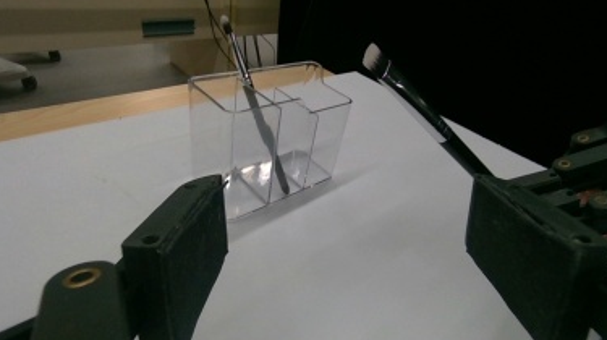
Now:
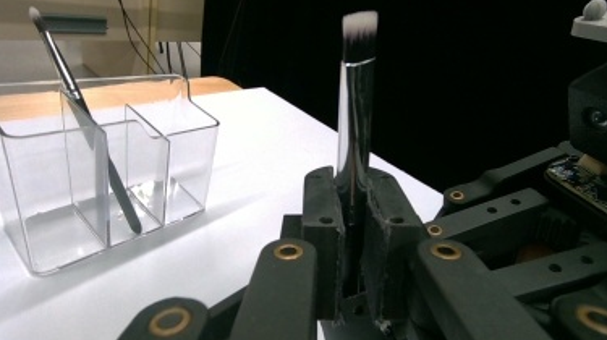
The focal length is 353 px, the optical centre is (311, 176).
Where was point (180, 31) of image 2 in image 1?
[257, 25]
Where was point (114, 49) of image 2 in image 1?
[197, 47]
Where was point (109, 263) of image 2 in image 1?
[270, 215]
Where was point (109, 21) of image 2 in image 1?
[196, 22]
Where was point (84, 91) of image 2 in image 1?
[252, 78]
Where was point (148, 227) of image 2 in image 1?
[292, 189]
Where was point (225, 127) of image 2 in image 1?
hidden
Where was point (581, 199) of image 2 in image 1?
out of view
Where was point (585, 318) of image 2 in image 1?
on the gripper
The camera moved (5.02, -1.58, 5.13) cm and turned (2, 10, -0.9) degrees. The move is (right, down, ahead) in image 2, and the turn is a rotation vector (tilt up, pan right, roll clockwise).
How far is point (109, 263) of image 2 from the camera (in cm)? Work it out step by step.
Match in image 1: (270, 215)
Lens distortion: small
Without the rotation = (270, 215) rotated by (-2, -10, 0.9) degrees = (205, 228)
Shift in x = 205 - 109 = 96 px
Pixels from centre = 205 - 311 = -106 px
Depth = (focal length * move right - pixels from centre * move ahead) / shift = (353 * 5.02 - (-106) * 5.13) / 96 = (1772.06 - (-543.78)) / 96 = 2315.84 / 96 = 24.1 cm
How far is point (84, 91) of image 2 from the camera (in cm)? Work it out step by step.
Match in image 1: (252, 78)
Lens distortion: small
Without the rotation = (252, 78) rotated by (-2, -10, 0.9) degrees = (189, 86)
Shift in x = 189 - 84 = 105 px
Pixels from centre = 189 - 311 = -122 px
Depth = (focal length * move right - pixels from centre * move ahead) / shift = (353 * 5.02 - (-122) * 5.13) / 105 = (1772.06 - (-625.86)) / 105 = 2397.92 / 105 = 22.8 cm
